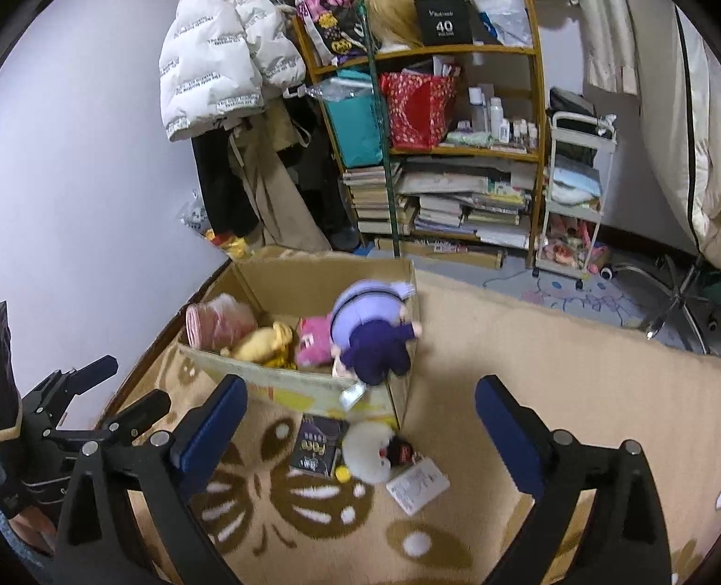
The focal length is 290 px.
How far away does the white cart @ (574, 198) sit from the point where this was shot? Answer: 624 mm
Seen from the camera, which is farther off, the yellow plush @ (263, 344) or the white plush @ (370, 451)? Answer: The yellow plush
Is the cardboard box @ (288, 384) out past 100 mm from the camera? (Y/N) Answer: Y
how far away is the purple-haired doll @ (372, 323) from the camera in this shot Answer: 208 mm
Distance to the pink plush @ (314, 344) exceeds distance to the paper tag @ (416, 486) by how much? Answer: 90 mm
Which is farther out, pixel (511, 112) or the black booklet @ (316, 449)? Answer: Pixel (511, 112)
